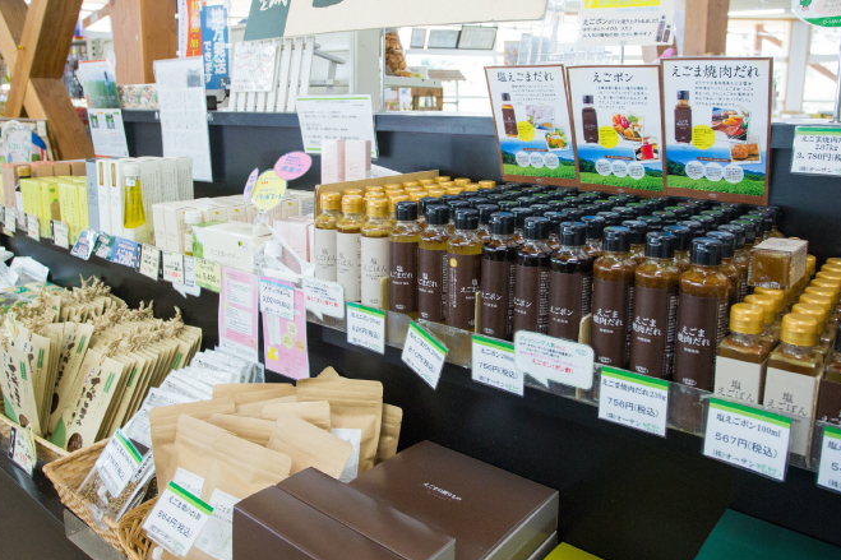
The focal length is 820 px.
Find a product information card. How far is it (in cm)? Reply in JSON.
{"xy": [717, 128], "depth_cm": 105.3}
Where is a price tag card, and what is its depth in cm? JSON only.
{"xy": [748, 438], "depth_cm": 79.9}
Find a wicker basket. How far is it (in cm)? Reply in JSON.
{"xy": [74, 480], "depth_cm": 133.0}
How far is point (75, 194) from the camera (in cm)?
174.1
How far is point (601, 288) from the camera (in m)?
0.897
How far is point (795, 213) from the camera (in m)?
1.082
